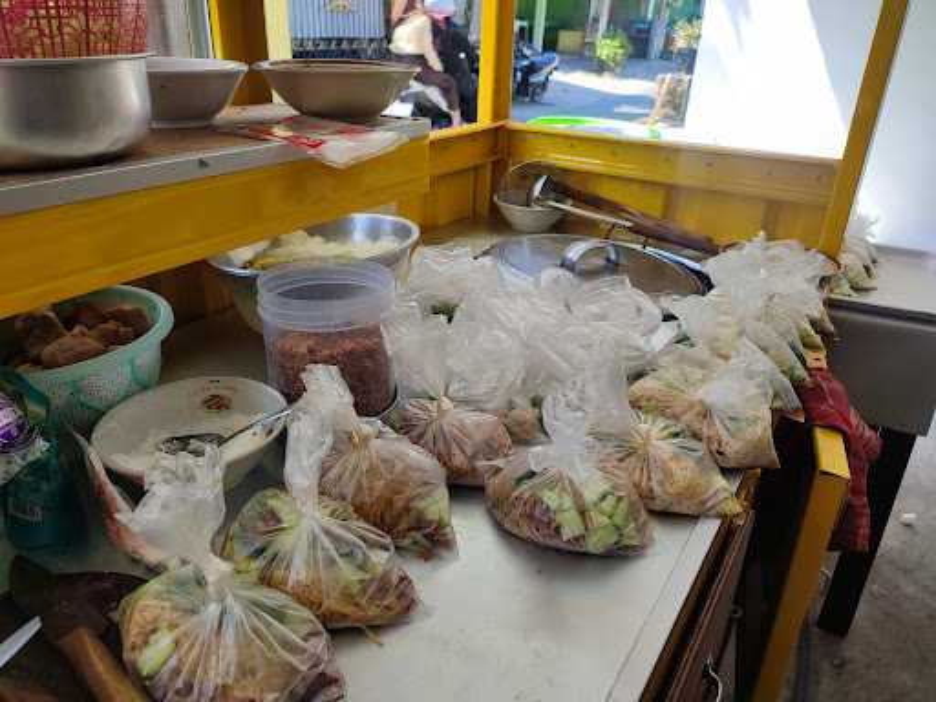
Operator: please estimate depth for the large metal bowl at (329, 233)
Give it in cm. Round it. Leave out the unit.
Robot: 126
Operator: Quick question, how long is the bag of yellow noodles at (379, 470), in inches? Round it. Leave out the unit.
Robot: 8
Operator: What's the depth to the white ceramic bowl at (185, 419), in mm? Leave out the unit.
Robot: 978
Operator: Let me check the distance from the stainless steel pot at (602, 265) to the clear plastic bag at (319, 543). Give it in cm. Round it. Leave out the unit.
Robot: 79
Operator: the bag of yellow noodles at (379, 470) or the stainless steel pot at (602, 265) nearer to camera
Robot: bag of yellow noodles
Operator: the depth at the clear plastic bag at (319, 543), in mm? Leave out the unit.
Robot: 788
